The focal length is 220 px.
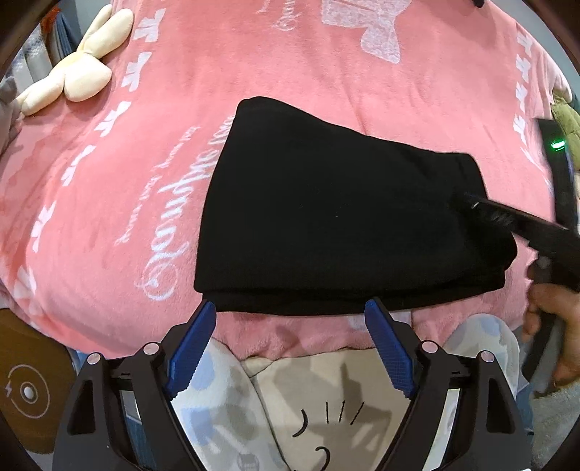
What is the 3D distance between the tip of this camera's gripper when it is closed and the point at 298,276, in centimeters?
3.1

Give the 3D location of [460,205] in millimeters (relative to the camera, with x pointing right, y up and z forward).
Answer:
(177, 41, 187)

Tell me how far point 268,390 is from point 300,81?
53.0cm

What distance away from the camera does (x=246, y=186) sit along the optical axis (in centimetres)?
18.8

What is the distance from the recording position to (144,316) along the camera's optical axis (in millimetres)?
206

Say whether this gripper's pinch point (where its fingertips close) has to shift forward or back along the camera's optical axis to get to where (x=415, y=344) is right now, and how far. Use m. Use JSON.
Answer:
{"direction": "back", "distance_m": 0.057}

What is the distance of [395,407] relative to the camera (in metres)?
0.153

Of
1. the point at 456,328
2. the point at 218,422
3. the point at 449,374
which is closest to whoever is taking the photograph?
the point at 449,374

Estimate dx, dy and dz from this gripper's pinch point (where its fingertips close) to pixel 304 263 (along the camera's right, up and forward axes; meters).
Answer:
(0.009, 0.021, 0.030)

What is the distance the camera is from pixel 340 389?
0.178 m

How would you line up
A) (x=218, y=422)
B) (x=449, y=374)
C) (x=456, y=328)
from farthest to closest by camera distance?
(x=456, y=328), (x=218, y=422), (x=449, y=374)

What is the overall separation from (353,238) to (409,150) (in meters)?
0.145

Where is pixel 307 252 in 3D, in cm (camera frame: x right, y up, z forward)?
(1.1, -0.6, 16.4)

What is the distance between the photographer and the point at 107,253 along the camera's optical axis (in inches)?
8.32

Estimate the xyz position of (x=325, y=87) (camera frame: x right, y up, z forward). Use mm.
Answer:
(70, 330, 387)

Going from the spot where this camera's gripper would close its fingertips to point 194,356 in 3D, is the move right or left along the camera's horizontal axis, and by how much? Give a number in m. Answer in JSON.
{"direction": "left", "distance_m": 0.041}

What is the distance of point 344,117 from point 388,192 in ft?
0.849

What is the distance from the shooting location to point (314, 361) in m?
0.199

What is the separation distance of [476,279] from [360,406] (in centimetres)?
17.9

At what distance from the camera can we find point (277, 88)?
37.4 centimetres

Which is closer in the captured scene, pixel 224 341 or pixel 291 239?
pixel 291 239

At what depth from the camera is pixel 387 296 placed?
184 mm

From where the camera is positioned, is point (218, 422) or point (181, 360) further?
point (218, 422)

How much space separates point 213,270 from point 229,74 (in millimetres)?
430

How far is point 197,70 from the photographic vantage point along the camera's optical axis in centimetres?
35.3

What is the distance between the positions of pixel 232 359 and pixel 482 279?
28.8 cm

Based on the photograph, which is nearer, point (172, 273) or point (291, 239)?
point (291, 239)
